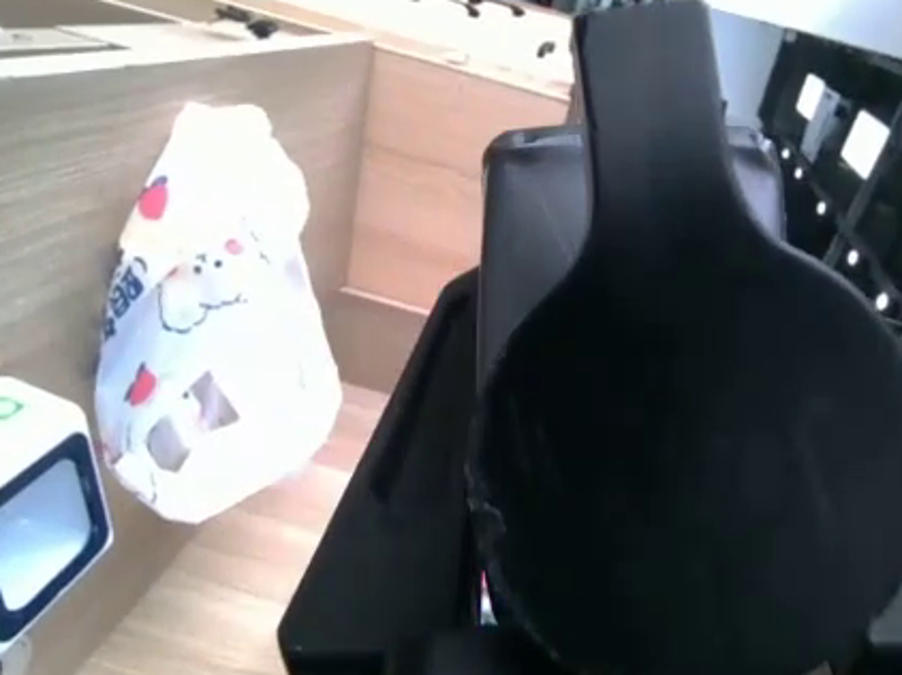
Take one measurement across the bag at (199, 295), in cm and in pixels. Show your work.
True size ≈ 27.5 cm
Opposite edges: (172, 134), (235, 502)
Size in pixels = √((235 − 172)² + (502 − 134)²) = 373 px
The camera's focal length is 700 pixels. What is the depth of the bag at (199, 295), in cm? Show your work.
Distance = focal length × true size / size in pixels = 700 × 27.5 / 373 = 51.6 cm
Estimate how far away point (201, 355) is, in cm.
47.0
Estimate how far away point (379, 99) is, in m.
0.847
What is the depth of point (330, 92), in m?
0.731
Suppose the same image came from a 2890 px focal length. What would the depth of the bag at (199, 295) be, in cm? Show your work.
Distance = focal length × true size / size in pixels = 2890 × 27.5 / 373 = 213.1 cm
